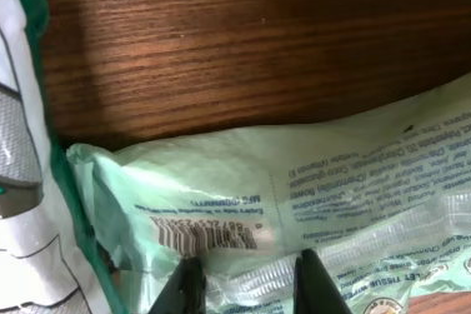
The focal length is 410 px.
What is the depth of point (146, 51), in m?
0.080
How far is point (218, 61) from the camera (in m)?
0.086
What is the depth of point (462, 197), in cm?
10.0
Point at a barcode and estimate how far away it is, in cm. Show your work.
Location: (188, 235)
Endpoints: (159, 235), (254, 240)
Size in pixels = √((254 − 159)² + (240 − 235)²) = 95 px
Actual size ≈ 2.1 cm
Depth = focal length × actual size ÷ size in pixels = 410 × 2.1 ÷ 95 = 9.1 cm
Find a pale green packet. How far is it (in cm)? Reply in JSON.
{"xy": [417, 187], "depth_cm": 9.4}
